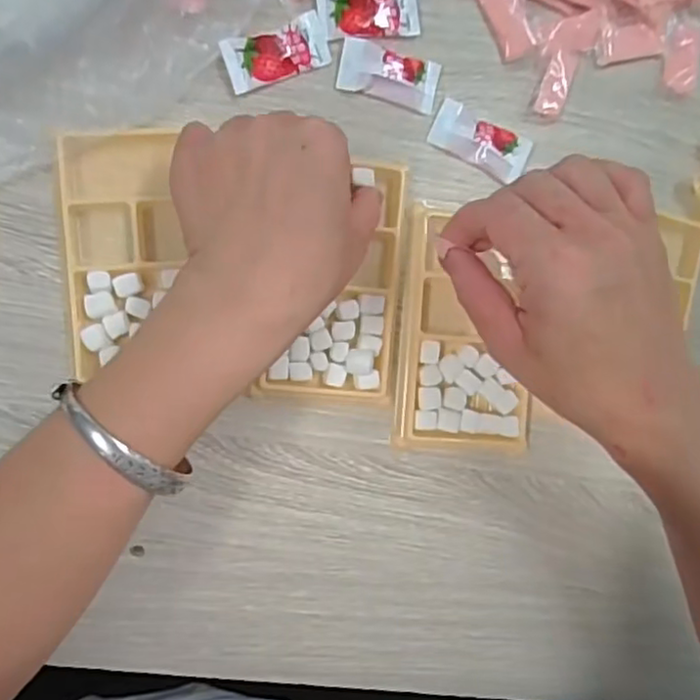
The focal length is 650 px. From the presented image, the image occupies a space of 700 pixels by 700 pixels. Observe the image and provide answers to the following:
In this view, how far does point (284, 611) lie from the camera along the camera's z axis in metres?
0.354

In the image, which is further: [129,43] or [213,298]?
[129,43]

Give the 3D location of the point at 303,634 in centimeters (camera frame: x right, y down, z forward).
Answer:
(-2.5, 15.6, 35.6)

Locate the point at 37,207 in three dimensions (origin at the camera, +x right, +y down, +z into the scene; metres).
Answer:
(-0.162, -0.074, 0.337)

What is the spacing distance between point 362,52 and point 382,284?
0.129 m

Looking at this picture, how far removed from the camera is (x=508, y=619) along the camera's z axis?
37.4 centimetres

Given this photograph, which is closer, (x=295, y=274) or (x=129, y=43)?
(x=295, y=274)

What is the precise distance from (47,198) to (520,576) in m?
0.333

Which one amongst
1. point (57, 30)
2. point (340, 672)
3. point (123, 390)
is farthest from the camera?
point (340, 672)

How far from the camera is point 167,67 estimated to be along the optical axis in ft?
1.128

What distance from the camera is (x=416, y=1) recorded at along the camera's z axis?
369mm

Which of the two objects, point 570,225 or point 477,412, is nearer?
point 570,225

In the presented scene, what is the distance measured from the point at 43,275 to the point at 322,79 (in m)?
0.183

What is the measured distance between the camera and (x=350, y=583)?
1.182 ft

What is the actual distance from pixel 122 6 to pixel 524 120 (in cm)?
22.7

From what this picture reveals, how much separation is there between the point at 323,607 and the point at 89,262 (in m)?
0.222

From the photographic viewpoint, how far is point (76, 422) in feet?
0.824

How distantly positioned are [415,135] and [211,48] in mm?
120

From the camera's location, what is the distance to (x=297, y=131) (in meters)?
0.275

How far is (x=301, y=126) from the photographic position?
0.276m

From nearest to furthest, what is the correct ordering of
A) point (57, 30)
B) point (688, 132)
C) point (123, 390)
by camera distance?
point (123, 390), point (57, 30), point (688, 132)

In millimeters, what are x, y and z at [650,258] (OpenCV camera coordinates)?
(125, -38, 270)

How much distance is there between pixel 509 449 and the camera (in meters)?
0.371
